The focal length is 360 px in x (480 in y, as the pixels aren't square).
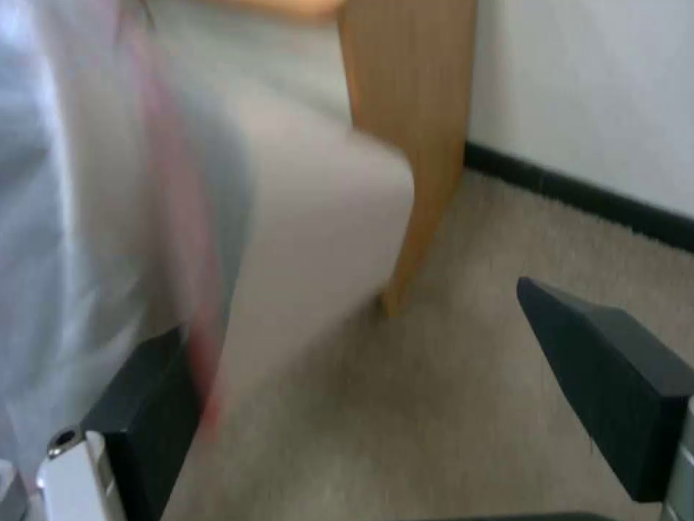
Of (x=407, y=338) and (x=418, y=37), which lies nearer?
(x=418, y=37)

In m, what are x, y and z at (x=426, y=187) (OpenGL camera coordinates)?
(0.143, 0.099, -0.644)

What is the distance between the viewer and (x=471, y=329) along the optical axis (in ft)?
2.08

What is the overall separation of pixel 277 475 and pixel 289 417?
0.241 ft

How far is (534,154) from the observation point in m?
0.69

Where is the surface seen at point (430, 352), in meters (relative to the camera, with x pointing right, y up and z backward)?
(0.149, -0.122, -0.632)

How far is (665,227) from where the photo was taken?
611mm

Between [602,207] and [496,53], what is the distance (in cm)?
29.4

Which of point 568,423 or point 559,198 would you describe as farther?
point 559,198

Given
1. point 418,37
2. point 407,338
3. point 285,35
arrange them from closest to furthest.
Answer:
point 285,35
point 418,37
point 407,338

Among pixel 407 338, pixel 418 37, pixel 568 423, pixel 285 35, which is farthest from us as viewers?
pixel 407 338

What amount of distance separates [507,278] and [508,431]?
21.0 cm

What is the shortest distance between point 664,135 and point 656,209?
0.374 feet

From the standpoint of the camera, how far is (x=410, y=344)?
2.120ft

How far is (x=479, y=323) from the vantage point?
0.64 metres

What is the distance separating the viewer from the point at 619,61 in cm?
51.6

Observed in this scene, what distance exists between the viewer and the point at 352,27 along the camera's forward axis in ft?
1.13

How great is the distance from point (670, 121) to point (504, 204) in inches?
10.52

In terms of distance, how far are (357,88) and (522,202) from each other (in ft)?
1.60

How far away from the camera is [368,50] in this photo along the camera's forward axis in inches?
14.90

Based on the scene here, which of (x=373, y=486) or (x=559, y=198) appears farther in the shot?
(x=559, y=198)

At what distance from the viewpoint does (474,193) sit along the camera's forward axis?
754mm

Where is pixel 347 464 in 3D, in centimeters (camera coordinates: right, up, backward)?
(0.0, -25.0, -58.3)
